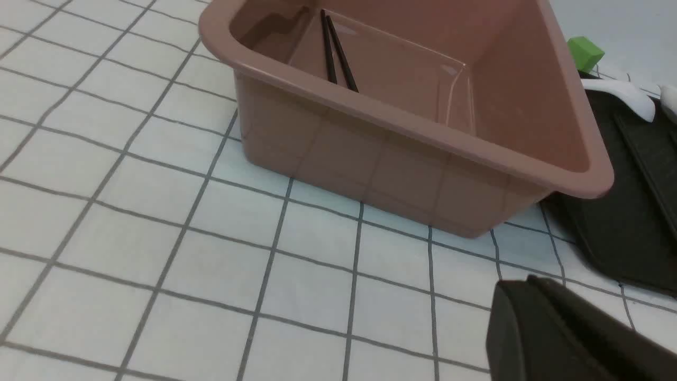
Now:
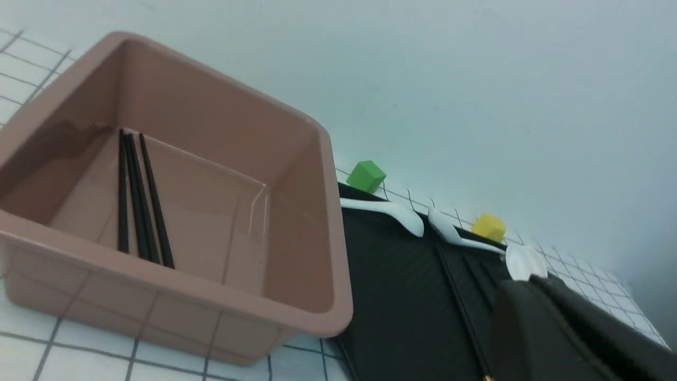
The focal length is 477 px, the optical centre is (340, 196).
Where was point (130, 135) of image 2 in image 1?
[328, 16]
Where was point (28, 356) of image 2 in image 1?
[270, 208]
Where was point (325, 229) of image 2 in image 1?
[559, 90]
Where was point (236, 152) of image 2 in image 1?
[434, 27]
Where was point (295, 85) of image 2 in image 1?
out of view
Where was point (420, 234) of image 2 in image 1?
[650, 118]
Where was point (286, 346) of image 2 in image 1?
[509, 224]
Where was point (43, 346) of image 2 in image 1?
[281, 201]
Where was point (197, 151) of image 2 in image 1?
[392, 30]
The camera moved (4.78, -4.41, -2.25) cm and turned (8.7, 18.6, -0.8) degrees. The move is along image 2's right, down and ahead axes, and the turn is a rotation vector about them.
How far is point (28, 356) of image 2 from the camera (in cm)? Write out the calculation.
Match in image 1: (270, 208)
Lens distortion: small
Without the rotation = (270, 208) rotated by (-8.7, -18.6, 0.8) degrees = (94, 285)
Parallax in y = 285 - 356 = -71 px
Pixels from centre = 285 - 196 = 89 px
Depth = (focal length * move down - pixels from centre * move ahead) / parallax = (477 * (-4.41) - 89 * (-2.25)) / (-71) = (-2103.57 - (-200.25)) / (-71) = -1903.32 / (-71) = 26.8 cm
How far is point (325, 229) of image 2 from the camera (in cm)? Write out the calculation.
Match in image 1: (559, 90)
Lens distortion: small
Without the rotation = (559, 90) rotated by (-8.7, -18.6, 0.8) degrees = (389, 172)
Parallax in x = 389 - 325 = 64 px
Pixels from centre = 389 - 340 = 49 px
Depth = (focal length * move right - pixels from centre * move ahead) / parallax = (477 * 4.78 - 49 * (-2.25)) / 64 = (2280.06 - (-110.25)) / 64 = 2390.31 / 64 = 37.3 cm
